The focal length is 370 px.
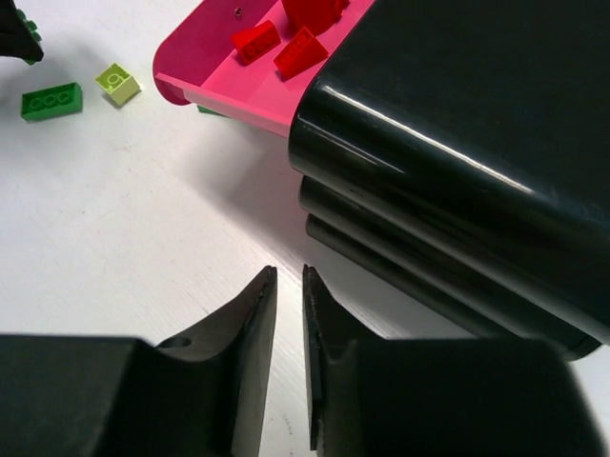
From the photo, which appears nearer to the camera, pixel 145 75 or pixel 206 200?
pixel 206 200

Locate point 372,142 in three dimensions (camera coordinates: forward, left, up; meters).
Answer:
(0.172, -0.031, 0.042)

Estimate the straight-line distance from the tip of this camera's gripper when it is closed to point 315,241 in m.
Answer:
0.197

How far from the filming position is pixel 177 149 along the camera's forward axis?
0.391m

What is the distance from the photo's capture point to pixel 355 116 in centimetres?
17.2

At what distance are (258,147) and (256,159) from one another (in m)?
0.014

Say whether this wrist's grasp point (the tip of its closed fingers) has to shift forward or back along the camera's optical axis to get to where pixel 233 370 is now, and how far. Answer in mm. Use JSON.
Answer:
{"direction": "back", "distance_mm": 84}

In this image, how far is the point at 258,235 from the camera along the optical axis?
352 mm

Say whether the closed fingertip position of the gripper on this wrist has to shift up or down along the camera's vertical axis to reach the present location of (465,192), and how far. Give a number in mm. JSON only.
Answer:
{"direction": "up", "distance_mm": 35}

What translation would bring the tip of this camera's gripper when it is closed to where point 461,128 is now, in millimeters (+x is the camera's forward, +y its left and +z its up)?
(15, -75, 63)

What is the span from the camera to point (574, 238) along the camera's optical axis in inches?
6.01

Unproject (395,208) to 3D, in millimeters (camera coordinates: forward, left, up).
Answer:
(185, -44, 12)

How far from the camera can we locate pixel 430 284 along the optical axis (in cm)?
26.8

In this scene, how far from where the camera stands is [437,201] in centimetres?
17.1

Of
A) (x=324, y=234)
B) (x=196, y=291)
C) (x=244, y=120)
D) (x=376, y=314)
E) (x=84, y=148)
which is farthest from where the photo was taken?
(x=84, y=148)

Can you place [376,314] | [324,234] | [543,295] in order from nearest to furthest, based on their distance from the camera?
[543,295]
[324,234]
[376,314]

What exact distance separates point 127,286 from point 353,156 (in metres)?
0.267

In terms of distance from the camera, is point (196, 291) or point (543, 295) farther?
point (196, 291)

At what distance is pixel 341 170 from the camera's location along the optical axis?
0.611 ft

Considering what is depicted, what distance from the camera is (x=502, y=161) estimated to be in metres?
0.158

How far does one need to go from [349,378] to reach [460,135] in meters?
0.154

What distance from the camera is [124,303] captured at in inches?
13.43

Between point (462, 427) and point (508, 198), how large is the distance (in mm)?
151

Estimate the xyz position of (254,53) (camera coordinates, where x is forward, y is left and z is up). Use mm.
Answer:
(280, 39, 136)

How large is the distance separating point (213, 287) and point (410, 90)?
242mm

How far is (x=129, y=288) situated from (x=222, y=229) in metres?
0.102

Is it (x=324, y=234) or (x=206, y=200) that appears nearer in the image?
(x=324, y=234)
